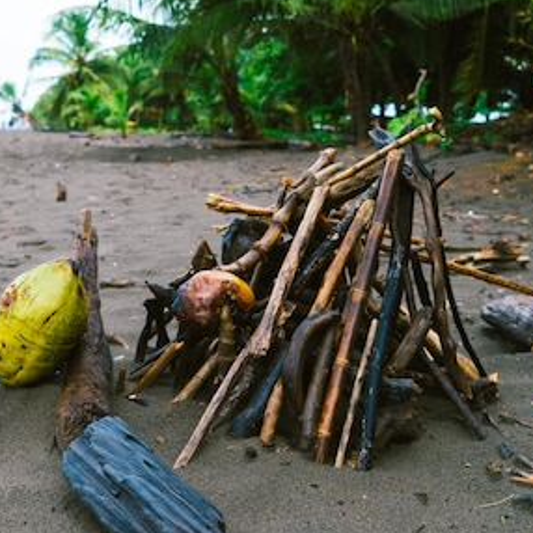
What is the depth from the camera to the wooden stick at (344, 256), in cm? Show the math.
Edges: (371, 199), (315, 313)
Actual size across the line of sight ≈ 35.0 cm
Size in the image = √((371 − 315)² + (313 − 199)²) = 127 px
Focal length ≈ 710 px
Distance = focal length × actual size ÷ size in the image = 710 × 35.0 ÷ 127 = 195.7 cm
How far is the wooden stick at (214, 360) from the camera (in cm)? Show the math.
Edges: (229, 305), (174, 405)
Actual size across the line of sight ≈ 32.3 cm
Size in the image = √((229 − 174)² + (405 − 305)²) = 114 px
Distance = focal length × actual size ÷ size in the image = 710 × 32.3 ÷ 114 = 201.2 cm
